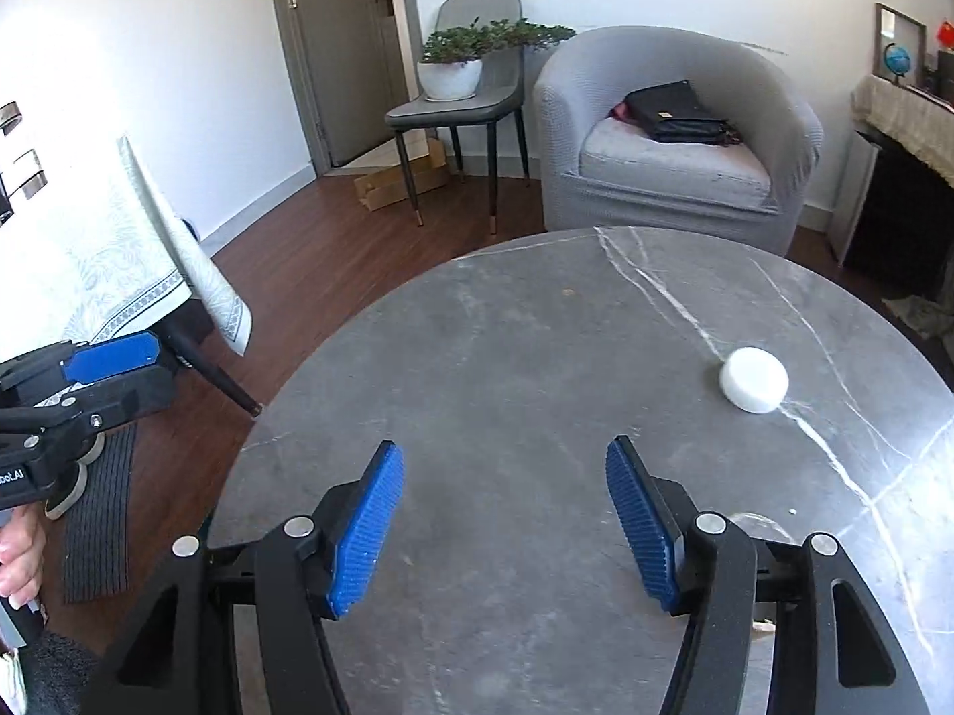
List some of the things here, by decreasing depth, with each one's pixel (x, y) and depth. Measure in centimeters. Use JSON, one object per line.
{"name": "cardboard box", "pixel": [384, 187], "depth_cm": 158.1}
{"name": "white round object", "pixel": [453, 81], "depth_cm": 114.4}
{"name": "potted green plant", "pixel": [450, 68], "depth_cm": 109.6}
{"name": "black bag", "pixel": [672, 112], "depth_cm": 96.2}
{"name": "gray chair", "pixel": [597, 169], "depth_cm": 91.1}
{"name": "white round object", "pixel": [753, 379], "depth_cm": 19.0}

